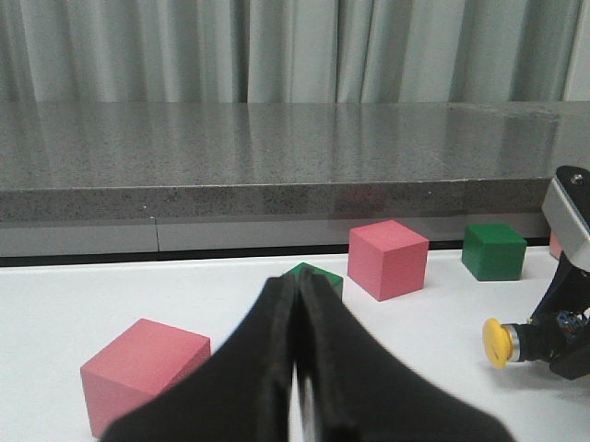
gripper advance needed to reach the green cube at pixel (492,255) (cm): 34.1
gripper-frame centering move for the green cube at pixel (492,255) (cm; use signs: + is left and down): (-21.8, 15.4)
